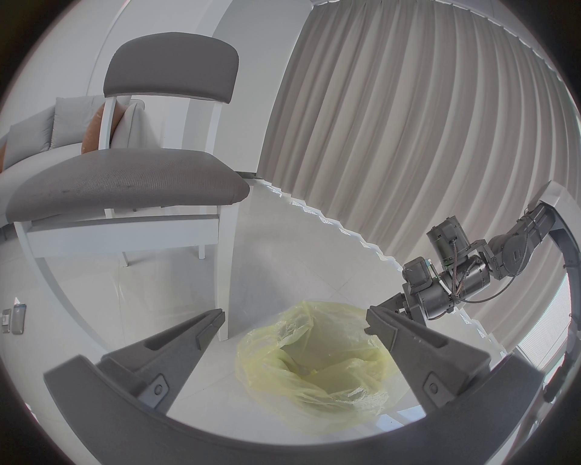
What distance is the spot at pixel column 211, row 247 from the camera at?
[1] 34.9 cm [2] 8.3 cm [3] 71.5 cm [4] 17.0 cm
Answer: [3]
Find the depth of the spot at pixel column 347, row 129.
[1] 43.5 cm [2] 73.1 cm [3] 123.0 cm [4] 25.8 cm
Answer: [3]
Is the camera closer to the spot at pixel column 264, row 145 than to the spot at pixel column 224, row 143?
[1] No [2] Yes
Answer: [1]
